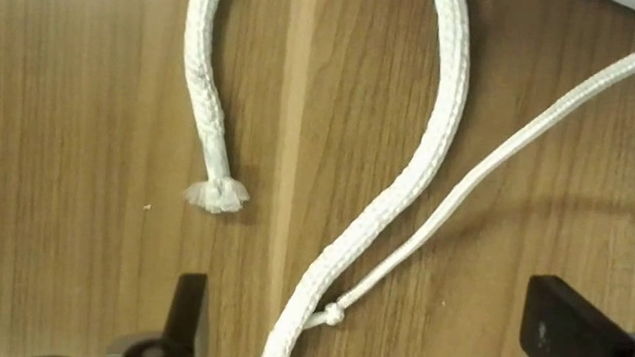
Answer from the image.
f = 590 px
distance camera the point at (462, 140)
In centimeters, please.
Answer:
About 30.5 cm
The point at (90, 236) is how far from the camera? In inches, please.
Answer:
About 11.9 in
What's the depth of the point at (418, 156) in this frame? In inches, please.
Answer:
About 11.7 in
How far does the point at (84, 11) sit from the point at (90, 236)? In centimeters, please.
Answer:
About 11.8 cm
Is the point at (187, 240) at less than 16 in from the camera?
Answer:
Yes
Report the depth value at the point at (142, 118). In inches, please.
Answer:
About 11.9 in
